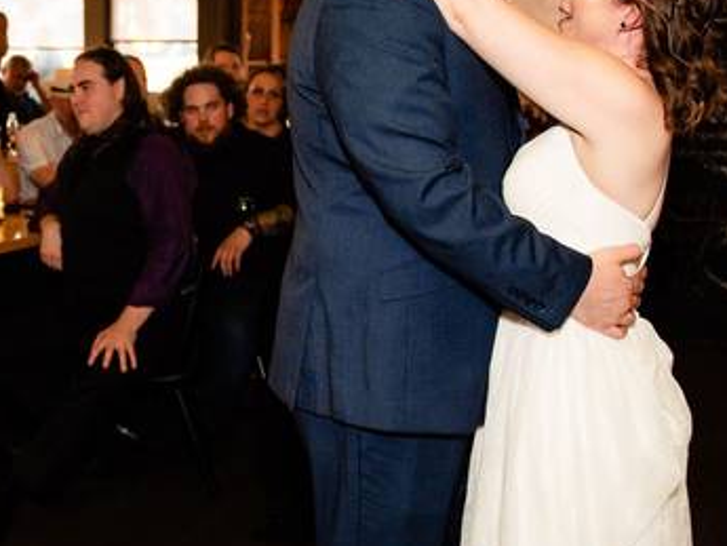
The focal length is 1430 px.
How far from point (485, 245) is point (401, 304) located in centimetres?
20

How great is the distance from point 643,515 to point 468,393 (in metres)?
0.31

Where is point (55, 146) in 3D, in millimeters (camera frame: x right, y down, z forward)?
(-1240, -511, 5657)

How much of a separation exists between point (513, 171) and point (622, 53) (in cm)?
24

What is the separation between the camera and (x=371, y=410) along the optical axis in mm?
2166

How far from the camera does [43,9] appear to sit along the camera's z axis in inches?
432

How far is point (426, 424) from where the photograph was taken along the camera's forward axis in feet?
7.15

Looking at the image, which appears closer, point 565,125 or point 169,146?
point 565,125

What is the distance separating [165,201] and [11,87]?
4.81 metres

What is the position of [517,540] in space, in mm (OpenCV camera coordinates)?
(223, 395, 2150)

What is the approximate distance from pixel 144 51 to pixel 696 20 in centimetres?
857

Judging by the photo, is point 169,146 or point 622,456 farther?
point 169,146

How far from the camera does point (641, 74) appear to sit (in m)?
2.16

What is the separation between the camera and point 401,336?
217 cm

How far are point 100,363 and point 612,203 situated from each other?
6.94ft

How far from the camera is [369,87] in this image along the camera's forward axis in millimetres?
2047

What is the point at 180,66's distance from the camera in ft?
33.2

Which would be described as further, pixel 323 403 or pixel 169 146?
pixel 169 146

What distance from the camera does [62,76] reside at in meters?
6.87

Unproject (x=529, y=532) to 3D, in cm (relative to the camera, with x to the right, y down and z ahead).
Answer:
(24, 38, 215)

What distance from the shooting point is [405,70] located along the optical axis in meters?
2.05
